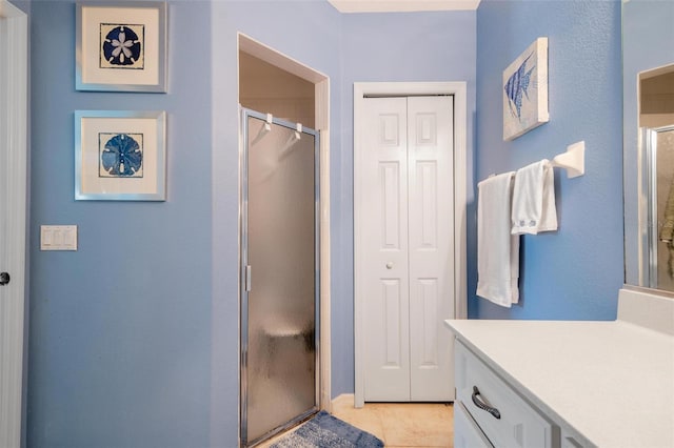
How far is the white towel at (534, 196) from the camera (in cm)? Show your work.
Opposite edges: (536, 162), (535, 234)
True span ≈ 28.5 cm
Span in pixels = √((536 − 535)² + (234 − 162)²) = 72 px
Focal length ≈ 330 px
Depth = focal length × true span / span in pixels = 330 × 28.5 / 72 = 130.6 cm
